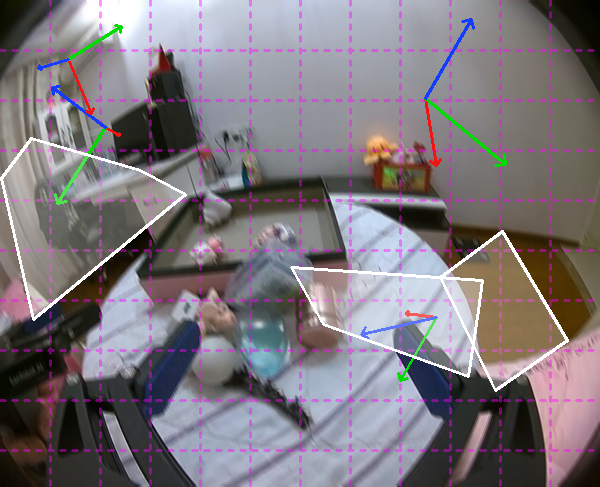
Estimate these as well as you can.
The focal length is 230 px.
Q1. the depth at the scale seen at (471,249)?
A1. 128.0 centimetres.

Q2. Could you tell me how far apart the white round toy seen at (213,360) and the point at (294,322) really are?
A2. 10.0 centimetres.

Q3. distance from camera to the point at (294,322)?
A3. 25.1 centimetres.

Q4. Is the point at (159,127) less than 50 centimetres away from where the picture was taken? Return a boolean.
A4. False

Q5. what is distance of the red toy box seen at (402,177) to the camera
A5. 112.2 centimetres.

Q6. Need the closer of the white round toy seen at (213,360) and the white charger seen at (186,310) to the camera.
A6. The white round toy.

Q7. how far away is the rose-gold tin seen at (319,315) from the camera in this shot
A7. 20.9 centimetres.

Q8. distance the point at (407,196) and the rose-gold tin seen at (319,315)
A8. 113.6 centimetres.

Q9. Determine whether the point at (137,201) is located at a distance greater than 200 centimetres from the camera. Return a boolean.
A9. False

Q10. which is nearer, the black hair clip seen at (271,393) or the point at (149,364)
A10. The point at (149,364).

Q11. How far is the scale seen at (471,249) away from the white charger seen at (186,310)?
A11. 171.3 centimetres.

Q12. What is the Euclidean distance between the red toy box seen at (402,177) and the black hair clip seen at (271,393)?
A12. 125.5 centimetres.

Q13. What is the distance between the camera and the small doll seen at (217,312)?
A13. 20.4 centimetres.

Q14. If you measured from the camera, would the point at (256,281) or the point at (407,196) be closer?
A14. The point at (256,281).

